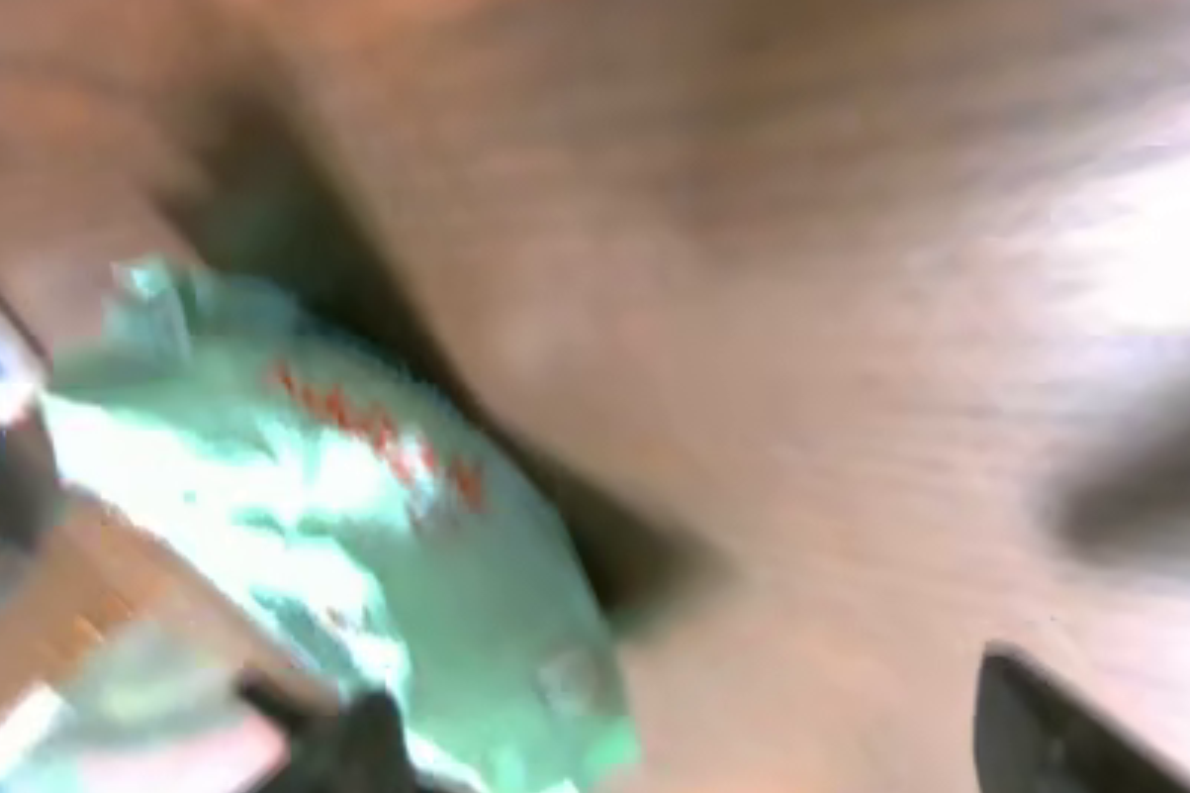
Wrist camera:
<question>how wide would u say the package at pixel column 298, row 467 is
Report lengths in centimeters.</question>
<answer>Something like 5 centimeters.</answer>
